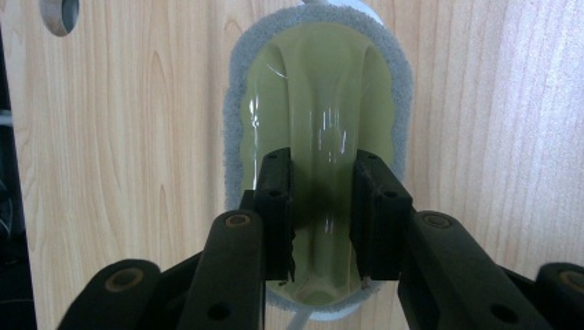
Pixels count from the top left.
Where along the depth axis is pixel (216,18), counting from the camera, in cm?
From the viewpoint of this photo, pixel (216,18) is 18.9cm away.
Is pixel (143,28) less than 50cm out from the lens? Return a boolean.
true
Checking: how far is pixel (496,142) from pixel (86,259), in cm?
The distance from pixel (496,142) to pixel (86,259) is 33.5cm.
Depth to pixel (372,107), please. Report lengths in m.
The distance from the camera to pixel (372,107) is 0.113m.
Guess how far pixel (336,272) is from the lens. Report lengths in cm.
From the viewpoint of this photo, pixel (336,272) is 9.9cm away.
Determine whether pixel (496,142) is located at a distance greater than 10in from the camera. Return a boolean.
false
